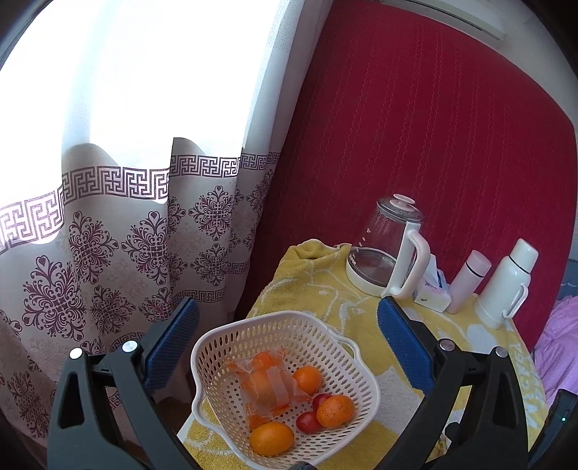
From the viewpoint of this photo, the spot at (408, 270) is 377 millimeters away.
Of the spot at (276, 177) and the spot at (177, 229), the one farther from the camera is the spot at (276, 177).
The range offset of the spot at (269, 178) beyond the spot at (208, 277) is 272 millimeters.
